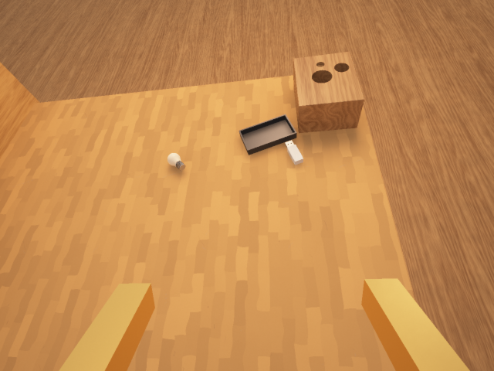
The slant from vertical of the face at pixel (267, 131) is 90 deg.
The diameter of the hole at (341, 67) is 2 centimeters.
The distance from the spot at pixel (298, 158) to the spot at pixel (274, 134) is 7 centimeters.
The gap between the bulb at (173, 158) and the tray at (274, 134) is 10 centimeters.
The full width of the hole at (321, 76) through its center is 3 centimeters.
